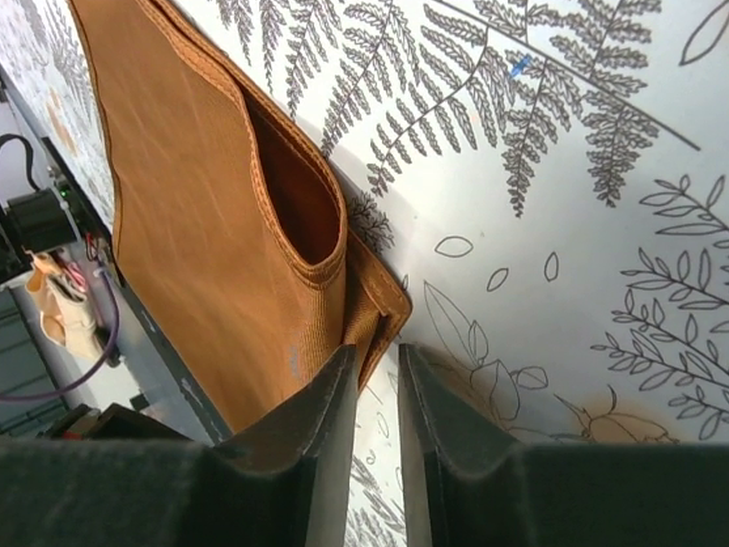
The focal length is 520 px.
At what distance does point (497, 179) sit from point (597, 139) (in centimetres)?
2.2

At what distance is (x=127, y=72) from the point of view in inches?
9.88

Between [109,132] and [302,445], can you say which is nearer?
[302,445]

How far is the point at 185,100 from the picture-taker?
20.6cm

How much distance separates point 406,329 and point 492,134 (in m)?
0.067

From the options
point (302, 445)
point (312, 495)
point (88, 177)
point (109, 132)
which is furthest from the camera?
point (88, 177)

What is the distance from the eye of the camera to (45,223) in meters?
0.538

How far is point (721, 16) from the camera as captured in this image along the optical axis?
63mm

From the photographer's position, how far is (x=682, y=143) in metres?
0.072

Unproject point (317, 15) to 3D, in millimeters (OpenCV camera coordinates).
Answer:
(-11, -63, 126)

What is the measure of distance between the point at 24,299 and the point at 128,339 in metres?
2.299

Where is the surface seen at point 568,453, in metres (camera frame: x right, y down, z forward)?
(0.014, 0.012, 0.033)

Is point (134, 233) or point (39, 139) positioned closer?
point (134, 233)

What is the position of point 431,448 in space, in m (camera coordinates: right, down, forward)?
(0.010, 0.026, 0.075)

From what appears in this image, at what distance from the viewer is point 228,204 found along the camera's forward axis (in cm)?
20.9

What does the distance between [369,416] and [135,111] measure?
0.630ft

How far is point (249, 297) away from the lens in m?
0.230

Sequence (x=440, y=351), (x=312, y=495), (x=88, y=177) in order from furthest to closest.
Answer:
(x=88, y=177) → (x=440, y=351) → (x=312, y=495)

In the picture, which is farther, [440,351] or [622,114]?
[440,351]

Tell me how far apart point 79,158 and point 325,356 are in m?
0.415

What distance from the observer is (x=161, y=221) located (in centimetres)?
29.4

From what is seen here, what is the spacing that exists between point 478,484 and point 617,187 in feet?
0.199

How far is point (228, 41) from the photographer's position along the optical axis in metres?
0.166
